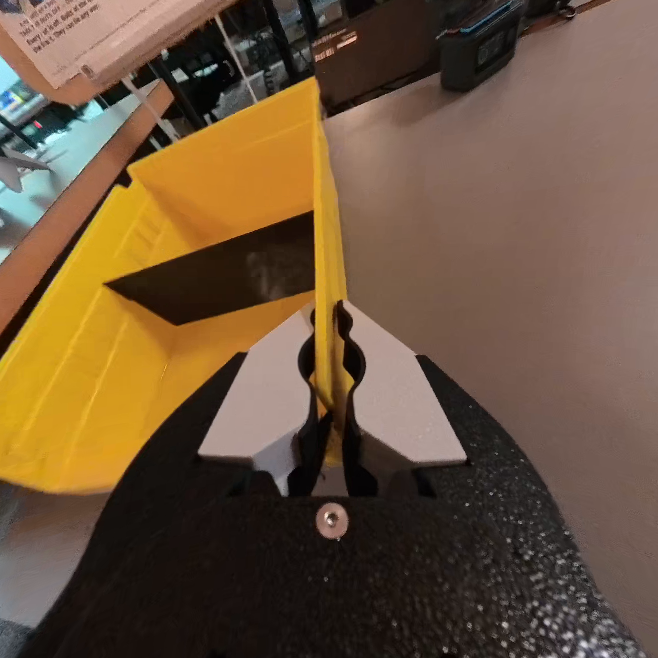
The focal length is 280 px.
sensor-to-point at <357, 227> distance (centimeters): 28
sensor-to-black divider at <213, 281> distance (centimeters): 23
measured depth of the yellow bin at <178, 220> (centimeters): 32
